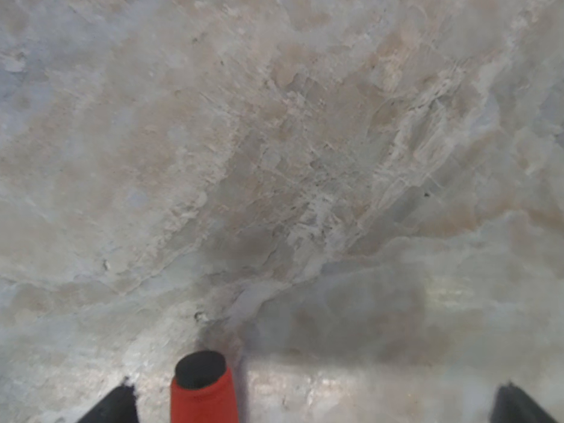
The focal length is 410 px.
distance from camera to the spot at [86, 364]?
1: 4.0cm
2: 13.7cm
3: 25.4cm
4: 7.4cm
2
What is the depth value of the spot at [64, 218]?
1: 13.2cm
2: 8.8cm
1
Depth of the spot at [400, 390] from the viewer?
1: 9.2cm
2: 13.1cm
2
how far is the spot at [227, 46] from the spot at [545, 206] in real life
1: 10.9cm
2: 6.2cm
1
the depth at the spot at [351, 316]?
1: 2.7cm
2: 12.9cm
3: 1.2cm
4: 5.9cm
2
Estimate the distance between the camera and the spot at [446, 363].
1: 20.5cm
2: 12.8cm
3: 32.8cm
2
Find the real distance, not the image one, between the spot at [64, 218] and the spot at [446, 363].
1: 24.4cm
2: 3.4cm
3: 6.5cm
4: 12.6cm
4
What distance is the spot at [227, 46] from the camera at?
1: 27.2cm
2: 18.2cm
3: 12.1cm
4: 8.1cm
3
